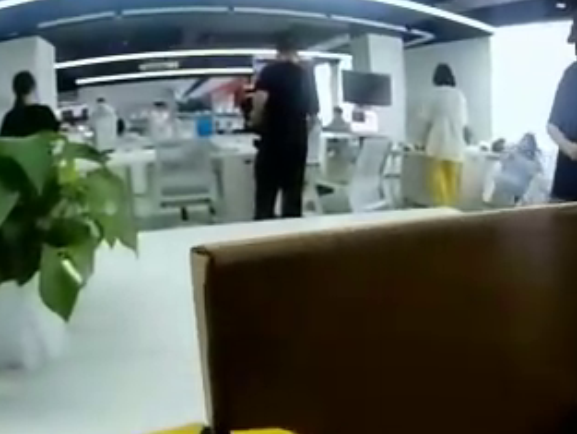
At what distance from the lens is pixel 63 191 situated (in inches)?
15.18

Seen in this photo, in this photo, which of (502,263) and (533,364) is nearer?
(502,263)

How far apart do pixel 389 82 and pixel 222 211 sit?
2.32 metres

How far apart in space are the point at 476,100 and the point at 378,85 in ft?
7.72

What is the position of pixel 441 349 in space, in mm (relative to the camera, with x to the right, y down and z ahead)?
(69, 55, 155)

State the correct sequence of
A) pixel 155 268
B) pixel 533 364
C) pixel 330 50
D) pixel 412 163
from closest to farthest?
pixel 533 364 < pixel 155 268 < pixel 412 163 < pixel 330 50

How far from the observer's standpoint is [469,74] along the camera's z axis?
531.3 cm

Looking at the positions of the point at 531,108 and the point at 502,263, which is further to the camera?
the point at 531,108

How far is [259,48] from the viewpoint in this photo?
6.05 meters

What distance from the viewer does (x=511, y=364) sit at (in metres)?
0.19

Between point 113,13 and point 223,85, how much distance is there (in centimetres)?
216.2

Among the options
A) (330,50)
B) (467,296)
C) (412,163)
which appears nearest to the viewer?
(467,296)

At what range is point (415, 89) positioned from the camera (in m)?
6.28

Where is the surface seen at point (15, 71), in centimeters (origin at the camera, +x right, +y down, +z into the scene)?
(-356.1, -210.3, 406.2)

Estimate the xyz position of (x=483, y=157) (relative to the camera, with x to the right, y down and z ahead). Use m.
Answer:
(2.309, -0.714, 4.128)

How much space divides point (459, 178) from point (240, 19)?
382.0 cm

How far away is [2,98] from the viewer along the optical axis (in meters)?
4.04

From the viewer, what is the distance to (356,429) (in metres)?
0.14

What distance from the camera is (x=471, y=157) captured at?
4.04 metres

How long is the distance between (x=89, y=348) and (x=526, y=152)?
4496 millimetres

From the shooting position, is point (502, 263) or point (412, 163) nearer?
point (502, 263)

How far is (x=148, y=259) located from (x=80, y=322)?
27.8 cm

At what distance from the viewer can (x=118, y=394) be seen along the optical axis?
366 mm
